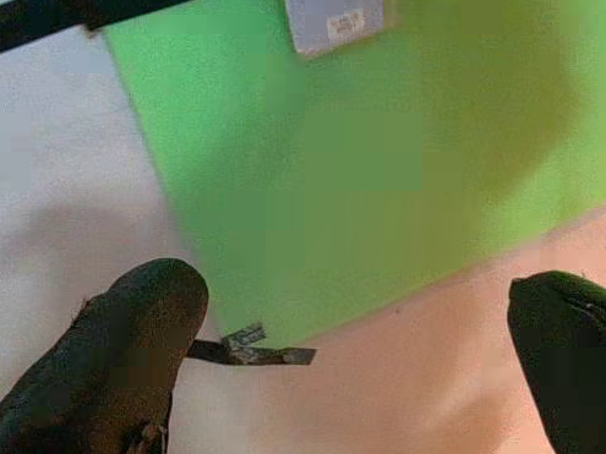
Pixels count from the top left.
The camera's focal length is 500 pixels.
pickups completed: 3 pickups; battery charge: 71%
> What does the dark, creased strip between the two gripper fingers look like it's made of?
Tape, by the look of it
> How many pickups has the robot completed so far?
3 pickups
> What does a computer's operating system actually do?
It manages the computer's hardware and lets other programs run and share its resources.
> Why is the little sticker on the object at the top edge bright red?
It isn't red; the little sticker is whitish with some dark markings.
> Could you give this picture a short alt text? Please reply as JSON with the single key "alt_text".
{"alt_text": "Two dark gripper fingers over a pale surface with a flat green sheet on it"}
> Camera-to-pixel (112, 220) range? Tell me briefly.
Depth: 27.1 centimeters.
